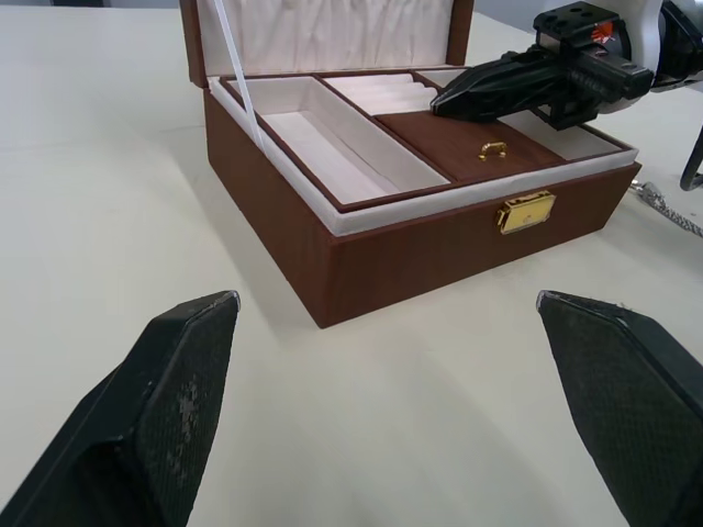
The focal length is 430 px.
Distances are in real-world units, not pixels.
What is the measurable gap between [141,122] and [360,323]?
0.841 feet

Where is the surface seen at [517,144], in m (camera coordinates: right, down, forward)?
(0.092, -0.066, 0.242)

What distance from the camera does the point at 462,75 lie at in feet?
0.827

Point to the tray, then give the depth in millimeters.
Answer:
(439,138), 230 millimeters

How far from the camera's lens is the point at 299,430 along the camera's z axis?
0.159 m

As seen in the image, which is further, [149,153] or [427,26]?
[427,26]

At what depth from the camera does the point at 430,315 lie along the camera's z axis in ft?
0.703

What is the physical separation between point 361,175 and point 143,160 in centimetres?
15.9

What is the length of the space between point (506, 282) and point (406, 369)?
0.090 metres

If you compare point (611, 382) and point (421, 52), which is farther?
point (421, 52)

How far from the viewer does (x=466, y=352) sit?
19.9cm

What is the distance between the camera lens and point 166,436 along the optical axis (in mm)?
63

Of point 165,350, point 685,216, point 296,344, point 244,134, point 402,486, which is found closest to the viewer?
point 165,350

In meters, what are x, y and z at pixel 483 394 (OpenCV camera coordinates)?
(0.055, 0.056, 0.182)

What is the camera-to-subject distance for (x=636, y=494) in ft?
0.224

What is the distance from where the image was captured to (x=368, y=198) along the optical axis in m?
0.217

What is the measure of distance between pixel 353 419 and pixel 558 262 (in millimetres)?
170

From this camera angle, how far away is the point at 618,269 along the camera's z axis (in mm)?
267
